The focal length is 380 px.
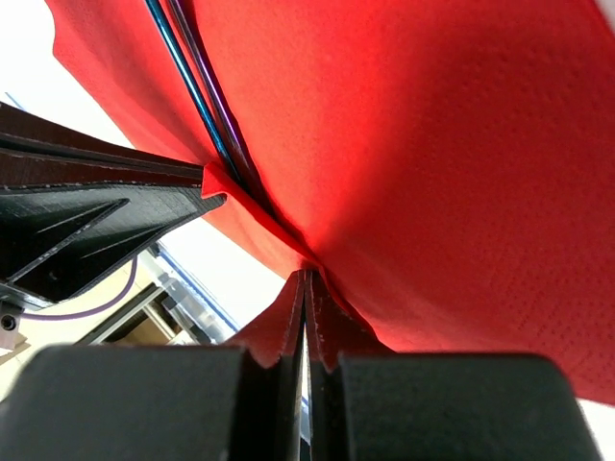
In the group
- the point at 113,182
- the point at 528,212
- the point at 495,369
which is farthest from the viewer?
the point at 113,182

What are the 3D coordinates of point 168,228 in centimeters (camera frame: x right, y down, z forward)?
(-5.7, -0.2, 15.4)

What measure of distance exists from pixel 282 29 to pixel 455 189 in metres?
0.058

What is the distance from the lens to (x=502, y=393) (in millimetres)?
31

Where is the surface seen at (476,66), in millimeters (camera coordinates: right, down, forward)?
(32, -31, 70)

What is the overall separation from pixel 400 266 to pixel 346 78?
0.201 feet

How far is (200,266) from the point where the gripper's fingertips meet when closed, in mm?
213

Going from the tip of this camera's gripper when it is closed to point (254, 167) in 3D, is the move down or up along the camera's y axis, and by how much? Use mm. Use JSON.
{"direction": "up", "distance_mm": 41}

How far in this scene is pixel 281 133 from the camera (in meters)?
0.121

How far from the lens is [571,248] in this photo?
0.267ft

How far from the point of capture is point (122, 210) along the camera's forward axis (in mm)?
139

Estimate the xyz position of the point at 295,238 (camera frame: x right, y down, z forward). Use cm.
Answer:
(-0.5, 0.2, 15.4)

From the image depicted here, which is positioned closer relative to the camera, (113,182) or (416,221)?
(416,221)

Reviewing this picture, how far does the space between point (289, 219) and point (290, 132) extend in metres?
0.042

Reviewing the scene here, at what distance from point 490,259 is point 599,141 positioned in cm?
3.9

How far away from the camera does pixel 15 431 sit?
3.0 centimetres

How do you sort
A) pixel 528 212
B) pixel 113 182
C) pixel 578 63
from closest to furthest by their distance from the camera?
pixel 578 63, pixel 528 212, pixel 113 182

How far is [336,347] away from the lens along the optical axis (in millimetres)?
76

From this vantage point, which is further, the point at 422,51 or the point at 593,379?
the point at 593,379

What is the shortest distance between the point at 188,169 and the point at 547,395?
0.135 metres

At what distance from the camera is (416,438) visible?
1.14 inches

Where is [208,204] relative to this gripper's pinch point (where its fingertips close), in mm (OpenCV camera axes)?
(-39, -29, 1)

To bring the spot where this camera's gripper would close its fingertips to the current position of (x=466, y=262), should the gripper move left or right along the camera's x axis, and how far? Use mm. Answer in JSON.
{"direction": "right", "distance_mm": 45}

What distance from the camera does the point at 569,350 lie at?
97mm

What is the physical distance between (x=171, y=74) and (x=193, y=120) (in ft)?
0.059

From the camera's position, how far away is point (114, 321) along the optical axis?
2.664m
